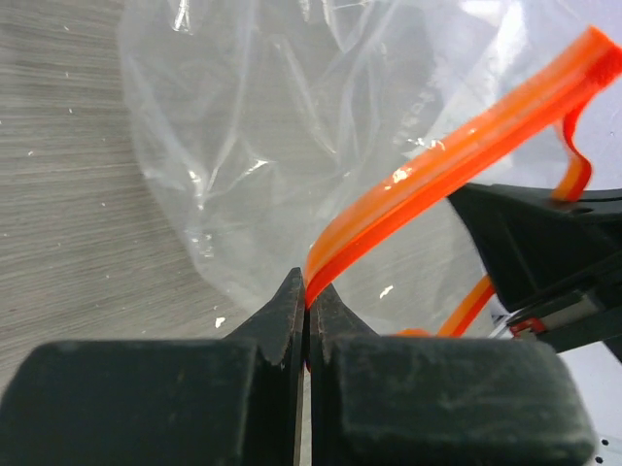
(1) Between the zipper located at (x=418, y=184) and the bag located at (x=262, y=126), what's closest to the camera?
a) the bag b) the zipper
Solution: b
